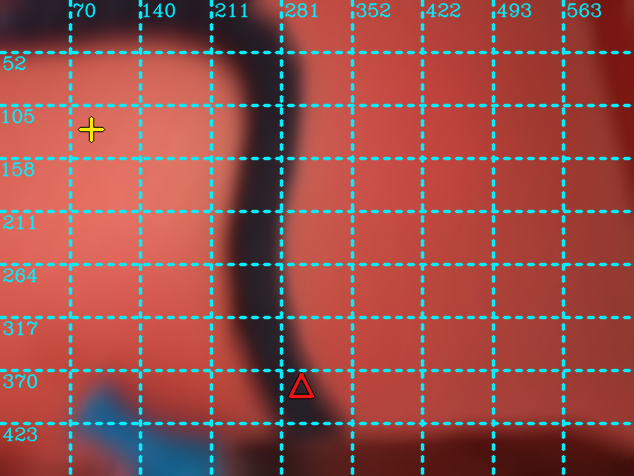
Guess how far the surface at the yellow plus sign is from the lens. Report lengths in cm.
About 21.0 cm
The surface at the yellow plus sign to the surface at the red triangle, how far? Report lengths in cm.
About 10.7 cm
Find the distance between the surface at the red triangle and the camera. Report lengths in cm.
About 21.9 cm
